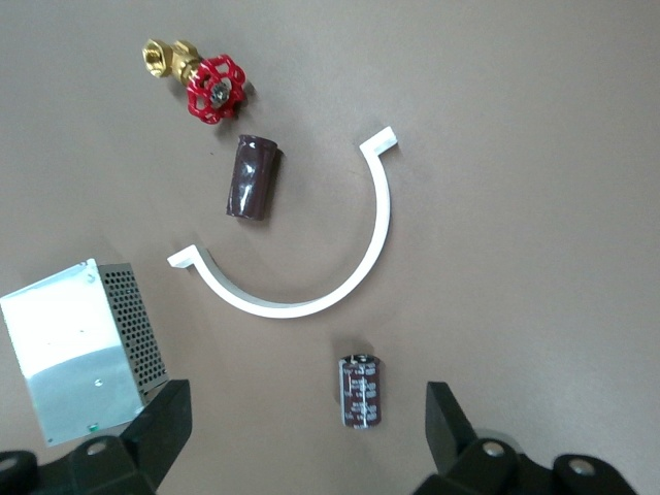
Prompt: Would a person carrying the perforated metal box located at x=81, y=345 over to the larger brown capacitor have to move it toward the right or the left side of the photo?
a. right b. left
Response: a

Prompt: In the wrist camera image, does the red-handled brass valve need to be moved right or left to be at the perforated metal box located at x=81, y=345?
a. right b. left
Response: b

Prompt: is the larger brown capacitor down or up from the red-handled brass valve in the frame
a. up b. down
Response: b

